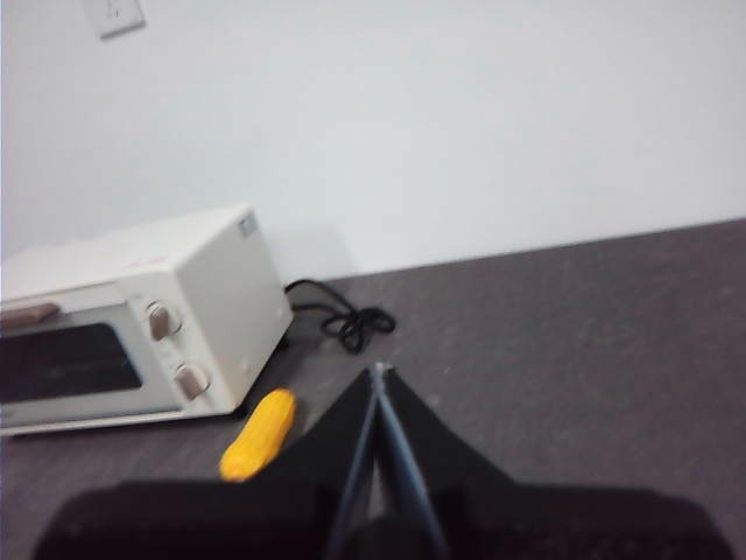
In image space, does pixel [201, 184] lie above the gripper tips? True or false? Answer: true
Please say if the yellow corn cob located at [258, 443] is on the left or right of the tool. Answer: left
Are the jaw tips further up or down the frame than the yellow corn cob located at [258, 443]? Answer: up
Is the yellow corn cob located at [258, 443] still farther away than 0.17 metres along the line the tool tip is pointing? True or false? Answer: true
